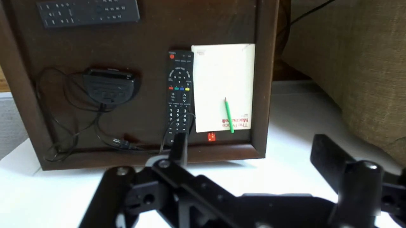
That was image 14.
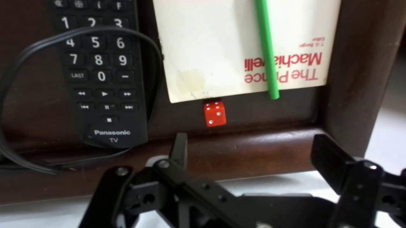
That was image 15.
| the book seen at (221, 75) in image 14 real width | 125 millimeters |
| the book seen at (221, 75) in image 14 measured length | 187 millimeters |
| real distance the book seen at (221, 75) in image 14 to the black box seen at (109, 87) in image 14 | 219 millimeters |
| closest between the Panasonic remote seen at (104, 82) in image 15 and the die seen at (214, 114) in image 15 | the Panasonic remote |
